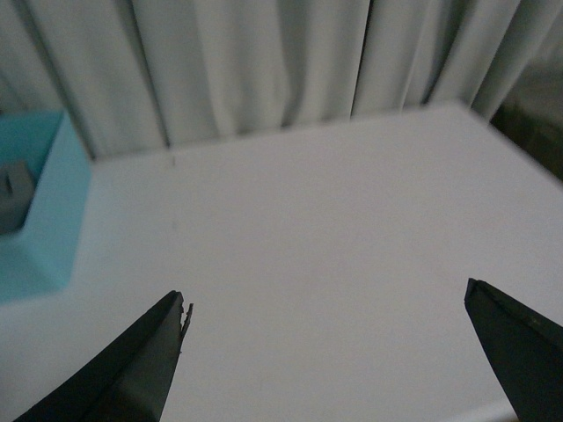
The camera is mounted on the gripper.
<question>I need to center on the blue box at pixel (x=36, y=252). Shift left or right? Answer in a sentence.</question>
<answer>To bring the tool in line with the blue box at pixel (x=36, y=252), nudge it left.</answer>
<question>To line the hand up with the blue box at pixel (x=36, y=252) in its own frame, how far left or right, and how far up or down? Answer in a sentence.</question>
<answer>The alignment correction needed for the blue box at pixel (x=36, y=252) in the gripper frame is 24.9 centimetres to the left and 13.2 centimetres down.</answer>
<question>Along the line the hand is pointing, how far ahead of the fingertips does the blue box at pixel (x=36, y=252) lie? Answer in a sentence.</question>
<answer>Measured along the approach axis, the fingertips are short of the blue box at pixel (x=36, y=252) by 19.9 centimetres.</answer>
